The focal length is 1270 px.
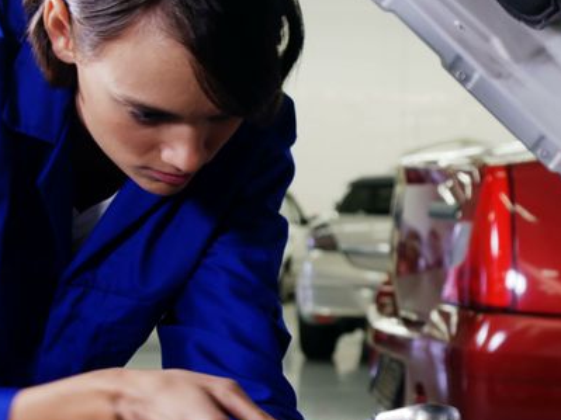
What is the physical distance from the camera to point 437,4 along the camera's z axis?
1646 millimetres

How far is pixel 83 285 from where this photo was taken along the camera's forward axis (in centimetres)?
153

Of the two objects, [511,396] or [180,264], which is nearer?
[180,264]

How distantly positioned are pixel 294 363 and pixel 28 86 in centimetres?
634

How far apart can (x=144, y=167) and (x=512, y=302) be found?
1.85 metres

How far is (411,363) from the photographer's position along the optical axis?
3340mm

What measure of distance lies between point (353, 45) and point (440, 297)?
33.4ft

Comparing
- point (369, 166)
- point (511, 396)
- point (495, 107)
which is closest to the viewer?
point (495, 107)

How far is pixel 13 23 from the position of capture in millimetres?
1443

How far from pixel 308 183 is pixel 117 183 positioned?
12.1 meters

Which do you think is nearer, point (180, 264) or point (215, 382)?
point (215, 382)

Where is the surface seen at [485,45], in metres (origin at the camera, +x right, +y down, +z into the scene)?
(0.27, -0.22, 1.68)

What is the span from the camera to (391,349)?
11.6 ft

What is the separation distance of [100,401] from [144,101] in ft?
0.93

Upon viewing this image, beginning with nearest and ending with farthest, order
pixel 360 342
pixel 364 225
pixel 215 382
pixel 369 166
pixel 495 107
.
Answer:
1. pixel 215 382
2. pixel 495 107
3. pixel 364 225
4. pixel 360 342
5. pixel 369 166

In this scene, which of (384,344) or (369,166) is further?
(369,166)

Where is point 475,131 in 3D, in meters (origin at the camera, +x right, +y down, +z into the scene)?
(1.99, -0.81, 12.96)

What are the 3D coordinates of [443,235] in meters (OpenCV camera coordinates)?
(0.43, 0.07, 3.35)

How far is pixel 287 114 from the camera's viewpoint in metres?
1.61

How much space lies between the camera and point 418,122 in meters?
13.1

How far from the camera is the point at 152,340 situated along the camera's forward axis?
9.44 metres

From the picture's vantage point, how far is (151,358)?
7795 mm

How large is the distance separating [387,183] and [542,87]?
6985 mm
